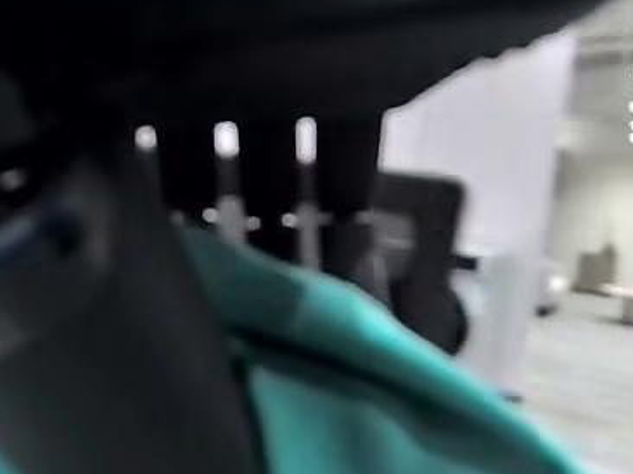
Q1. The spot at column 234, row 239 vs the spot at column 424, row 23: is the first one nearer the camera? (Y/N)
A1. N

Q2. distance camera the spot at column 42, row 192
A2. It's 68 mm away.

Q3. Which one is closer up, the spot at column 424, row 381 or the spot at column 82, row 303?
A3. Going with the spot at column 82, row 303.

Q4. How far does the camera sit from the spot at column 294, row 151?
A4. 129 mm from the camera.

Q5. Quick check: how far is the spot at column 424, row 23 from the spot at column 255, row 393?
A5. Around 74 mm, point to point.

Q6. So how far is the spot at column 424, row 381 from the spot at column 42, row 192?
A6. 79 mm or so.

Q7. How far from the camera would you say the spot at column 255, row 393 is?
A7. I'd say 104 mm.

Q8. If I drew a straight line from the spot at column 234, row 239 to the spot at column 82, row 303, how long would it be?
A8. I get 73 mm.

